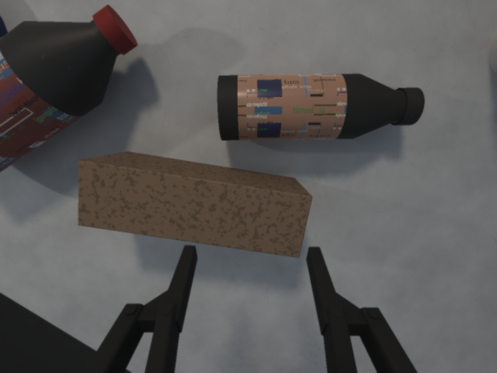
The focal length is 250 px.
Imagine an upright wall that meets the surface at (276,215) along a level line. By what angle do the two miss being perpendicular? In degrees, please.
0°.
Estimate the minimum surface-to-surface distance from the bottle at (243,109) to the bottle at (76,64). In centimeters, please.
6.7 cm.
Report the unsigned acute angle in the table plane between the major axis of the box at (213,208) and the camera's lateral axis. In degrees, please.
9°.
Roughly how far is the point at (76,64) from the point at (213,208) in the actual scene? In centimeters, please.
13.9 cm.
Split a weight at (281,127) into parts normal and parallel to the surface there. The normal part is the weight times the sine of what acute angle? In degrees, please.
51°.
